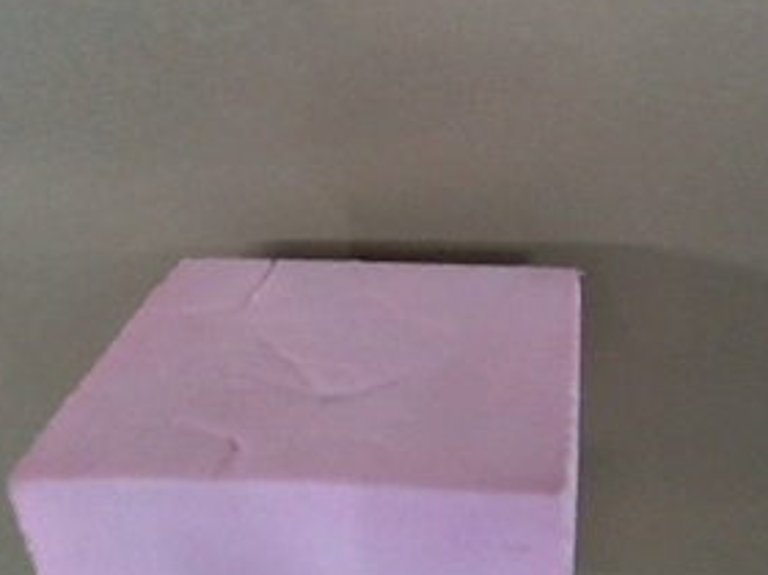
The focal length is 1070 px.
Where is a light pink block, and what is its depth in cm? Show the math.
Position in the image: (298, 502)
Edges: (34, 557), (571, 573)
Apparent span = √((571 - 34)² + (573 - 557)²) = 537 px
Real span ≈ 6.0 cm
Distance = focal length · real span / apparent span = 1070 · 6.0 / 537 = 12.0 cm
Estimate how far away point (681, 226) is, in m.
0.174
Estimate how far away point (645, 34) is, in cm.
16.1
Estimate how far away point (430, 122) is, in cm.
17.0
